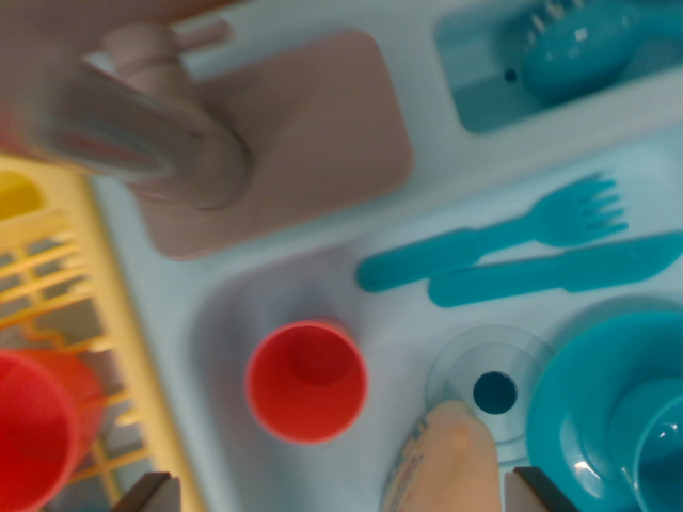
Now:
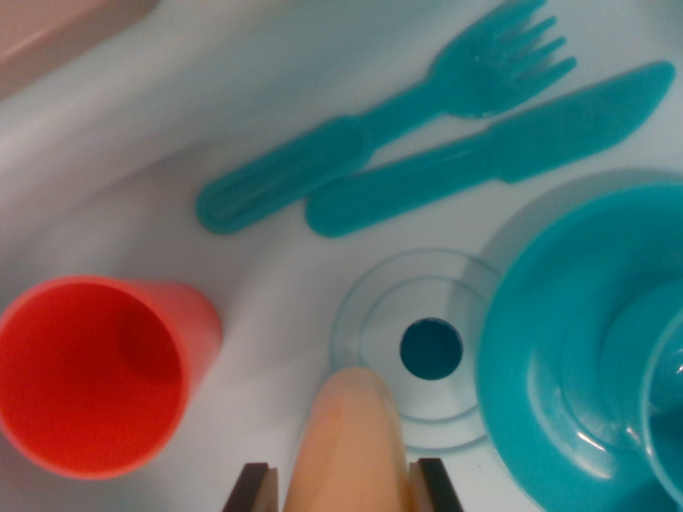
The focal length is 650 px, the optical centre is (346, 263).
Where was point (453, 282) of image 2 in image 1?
[518, 350]
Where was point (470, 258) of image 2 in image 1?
[533, 337]
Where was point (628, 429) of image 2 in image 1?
[622, 469]
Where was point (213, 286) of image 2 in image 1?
[358, 326]
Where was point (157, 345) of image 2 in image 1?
[314, 359]
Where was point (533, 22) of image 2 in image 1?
[603, 195]
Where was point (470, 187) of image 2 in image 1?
[542, 290]
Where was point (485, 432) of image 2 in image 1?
[525, 456]
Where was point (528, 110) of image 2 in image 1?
[591, 247]
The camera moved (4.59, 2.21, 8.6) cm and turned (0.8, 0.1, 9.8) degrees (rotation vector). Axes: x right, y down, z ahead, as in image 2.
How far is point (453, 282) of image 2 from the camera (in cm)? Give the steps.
In image 1: (518, 350)
Lens distortion: small
Without the rotation = (518, 350) rotated by (-0.8, -0.1, -9.8) degrees = (530, 329)
Parallax in x = 530 − 453 = 77 px
Pixels from centre = 530 − 346 = 184 px
Depth = (focal length × move right − pixels from centre × move ahead) ÷ parallax = (650 × 4.59 − 184 × 8.6) ÷ 77 = (2983.5 − 1582.4) ÷ 77 = 1401.1 ÷ 77 = 18.2 cm
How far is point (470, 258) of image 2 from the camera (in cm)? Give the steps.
In image 1: (533, 337)
Lens distortion: small
Without the rotation = (533, 337) rotated by (-0.8, -0.1, -9.8) degrees = (543, 313)
Parallax in x = 543 − 470 = 73 px
Pixels from centre = 543 − 346 = 197 px
Depth = (focal length × move right − pixels from centre × move ahead) ÷ parallax = (650 × 4.59 − 197 × 8.6) ÷ 73 = (2983.5 − 1694.2) ÷ 73 = 1289.3 ÷ 73 = 17.7 cm
